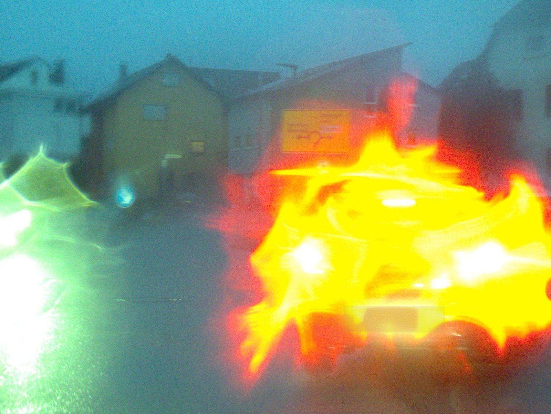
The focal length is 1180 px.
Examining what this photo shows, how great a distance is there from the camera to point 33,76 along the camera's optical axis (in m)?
79.3

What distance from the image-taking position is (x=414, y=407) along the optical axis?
8209 millimetres

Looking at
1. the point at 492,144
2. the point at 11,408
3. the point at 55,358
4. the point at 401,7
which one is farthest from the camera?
the point at 492,144

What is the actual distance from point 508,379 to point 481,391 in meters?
0.20

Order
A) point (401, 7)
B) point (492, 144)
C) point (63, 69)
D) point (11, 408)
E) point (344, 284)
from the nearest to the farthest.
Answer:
point (11, 408) < point (344, 284) < point (401, 7) < point (492, 144) < point (63, 69)

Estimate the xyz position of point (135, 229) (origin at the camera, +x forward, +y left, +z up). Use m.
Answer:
(37.64, 4.47, -0.70)

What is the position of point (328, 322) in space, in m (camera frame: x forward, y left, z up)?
(8.49, -0.38, -0.82)

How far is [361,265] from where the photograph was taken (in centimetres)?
844

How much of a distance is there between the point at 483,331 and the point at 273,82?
957 inches

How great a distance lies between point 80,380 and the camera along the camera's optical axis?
8.99m

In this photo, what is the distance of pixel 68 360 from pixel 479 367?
3585 mm

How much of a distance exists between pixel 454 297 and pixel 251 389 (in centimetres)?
168

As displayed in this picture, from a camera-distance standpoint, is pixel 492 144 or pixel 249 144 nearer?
pixel 249 144

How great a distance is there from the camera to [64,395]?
8.65 metres

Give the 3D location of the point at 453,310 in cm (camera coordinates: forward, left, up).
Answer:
(823, -125, -72)

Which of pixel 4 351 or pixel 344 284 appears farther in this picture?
pixel 4 351

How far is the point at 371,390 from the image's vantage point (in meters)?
8.32

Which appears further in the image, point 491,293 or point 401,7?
point 401,7

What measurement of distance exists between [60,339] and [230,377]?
2.34 meters

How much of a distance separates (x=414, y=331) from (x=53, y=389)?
2628 millimetres

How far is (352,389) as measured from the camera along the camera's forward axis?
27.6ft

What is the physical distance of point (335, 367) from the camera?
840 centimetres

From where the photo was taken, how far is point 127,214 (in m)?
37.6
